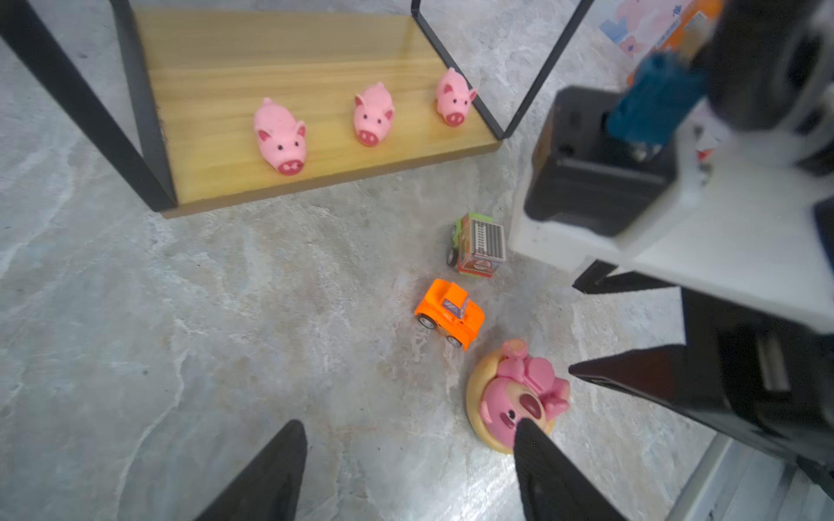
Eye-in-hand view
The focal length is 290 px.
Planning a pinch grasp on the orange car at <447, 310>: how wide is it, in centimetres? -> It measures about 2.8cm.
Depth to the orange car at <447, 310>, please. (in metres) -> It's 0.188m away.
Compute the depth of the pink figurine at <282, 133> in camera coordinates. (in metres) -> I'd estimate 0.198m.
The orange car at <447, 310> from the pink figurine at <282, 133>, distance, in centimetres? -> About 15.7cm.
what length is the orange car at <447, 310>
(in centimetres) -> About 4.1cm.
